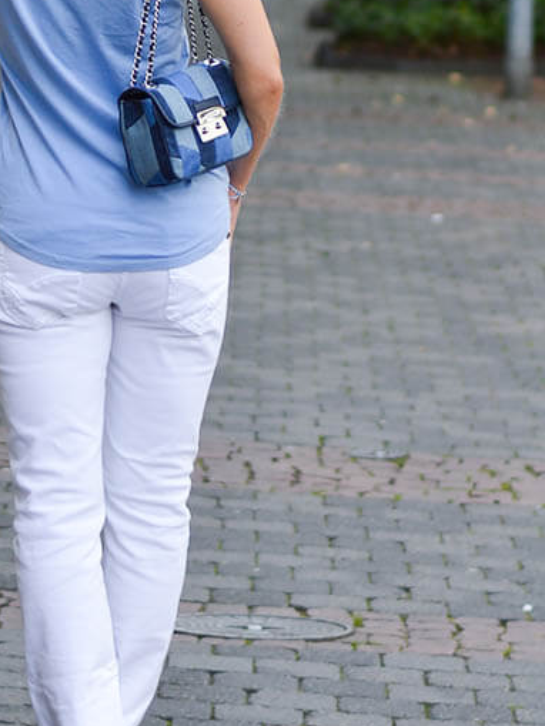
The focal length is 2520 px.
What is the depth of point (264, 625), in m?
5.516
